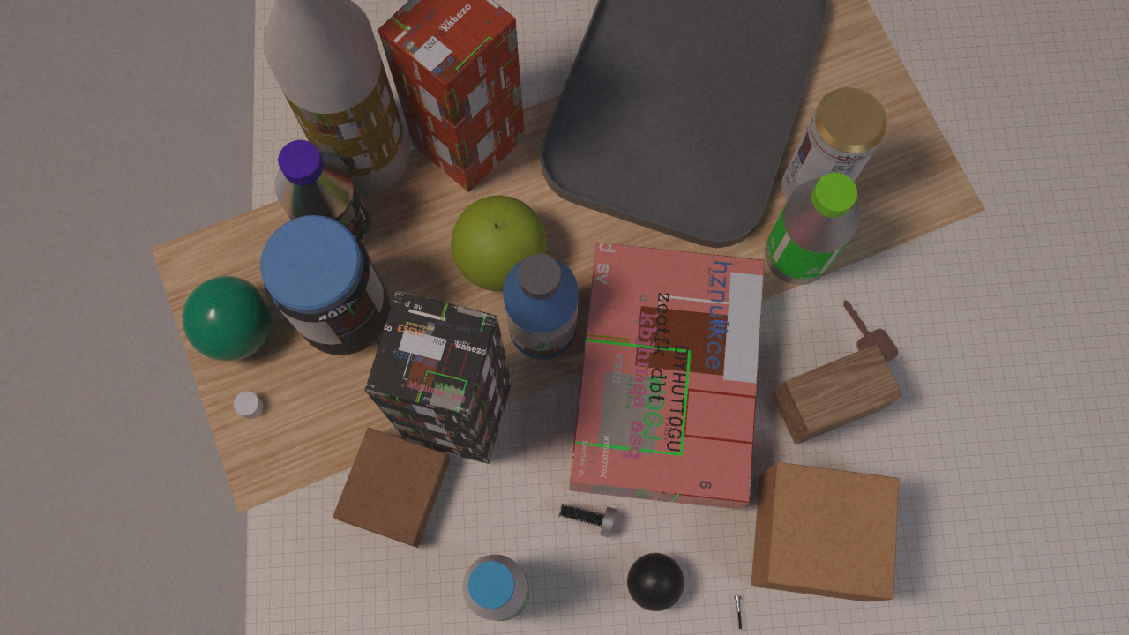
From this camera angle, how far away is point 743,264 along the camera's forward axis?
0.840 m

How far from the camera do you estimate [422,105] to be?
0.809m

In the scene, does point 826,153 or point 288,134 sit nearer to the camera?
point 826,153

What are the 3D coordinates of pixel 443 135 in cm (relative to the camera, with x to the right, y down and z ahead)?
(-9.4, -14.1, 83.1)

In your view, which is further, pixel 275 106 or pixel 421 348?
pixel 275 106

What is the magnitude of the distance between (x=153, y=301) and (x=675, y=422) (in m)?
1.312

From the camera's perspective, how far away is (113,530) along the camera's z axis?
173.8 centimetres

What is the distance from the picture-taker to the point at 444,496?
841 millimetres

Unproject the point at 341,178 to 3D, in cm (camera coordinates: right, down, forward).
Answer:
(-16.7, -10.4, 80.1)

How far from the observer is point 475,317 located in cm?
67.4

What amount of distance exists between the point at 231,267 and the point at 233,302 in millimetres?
85

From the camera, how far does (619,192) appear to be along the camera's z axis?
909mm

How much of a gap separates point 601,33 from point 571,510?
1.382 feet

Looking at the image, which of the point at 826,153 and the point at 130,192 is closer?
the point at 826,153

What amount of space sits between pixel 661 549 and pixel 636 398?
122mm

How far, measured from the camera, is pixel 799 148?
0.840 metres

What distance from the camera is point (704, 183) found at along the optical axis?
911 millimetres
